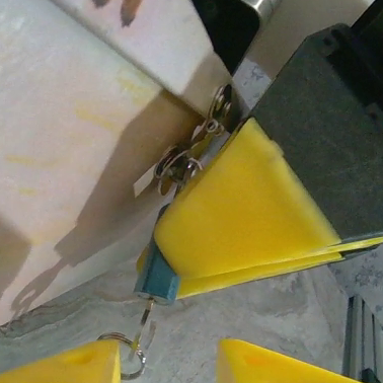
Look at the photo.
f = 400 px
Measured at the fingertips, my distance to the tiny teal padlock seen at x=157, y=282 is 0.02 m.
